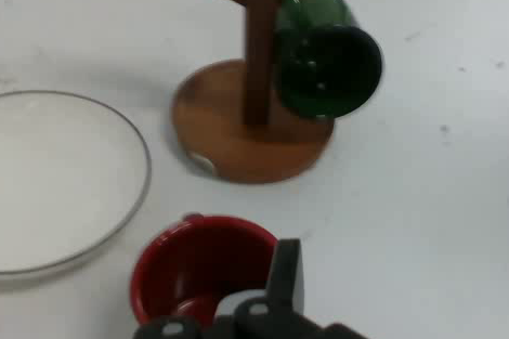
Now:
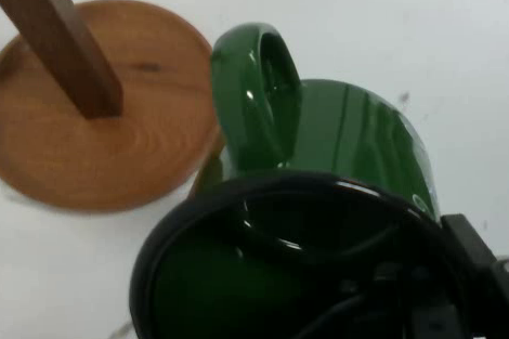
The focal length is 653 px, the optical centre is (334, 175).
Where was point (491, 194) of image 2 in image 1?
out of view
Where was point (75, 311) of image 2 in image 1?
hidden
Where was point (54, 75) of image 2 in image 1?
[249, 77]
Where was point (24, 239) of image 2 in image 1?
[207, 190]
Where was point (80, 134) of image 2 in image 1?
[243, 128]
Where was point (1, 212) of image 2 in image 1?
[189, 174]
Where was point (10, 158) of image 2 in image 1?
[197, 139]
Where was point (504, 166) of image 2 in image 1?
out of view
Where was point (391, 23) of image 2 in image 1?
[427, 87]
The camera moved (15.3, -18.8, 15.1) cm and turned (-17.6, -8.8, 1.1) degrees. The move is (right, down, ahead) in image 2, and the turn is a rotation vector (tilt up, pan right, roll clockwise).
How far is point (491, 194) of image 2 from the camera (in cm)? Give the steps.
Match in image 1: out of view, so can't triangulate
Depth by eye ≈ 39.0 cm
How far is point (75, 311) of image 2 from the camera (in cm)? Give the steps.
Match in image 1: hidden, so can't triangulate
Depth by eye ≈ 35.7 cm
